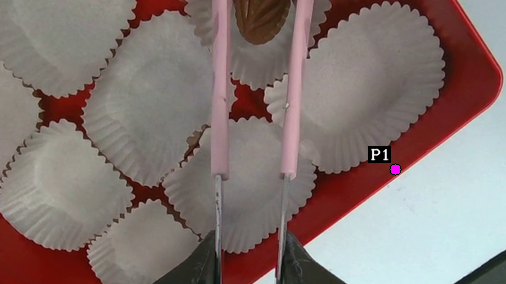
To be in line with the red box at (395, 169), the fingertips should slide 64 mm right.
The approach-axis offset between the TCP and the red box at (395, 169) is 25 mm.
